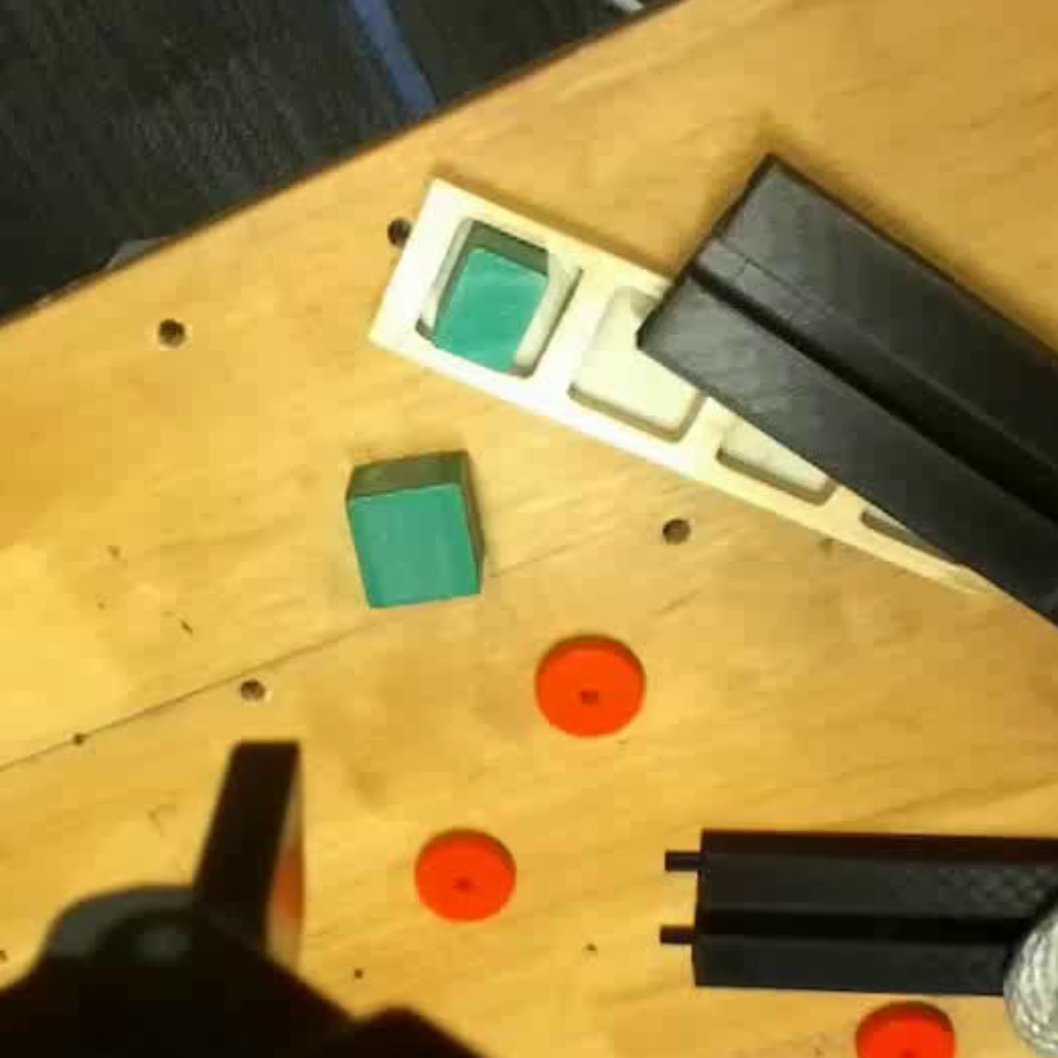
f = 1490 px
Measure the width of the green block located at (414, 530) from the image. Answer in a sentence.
It's about 0.040 m across.
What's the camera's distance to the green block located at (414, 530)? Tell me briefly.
0.472 m, roughly.
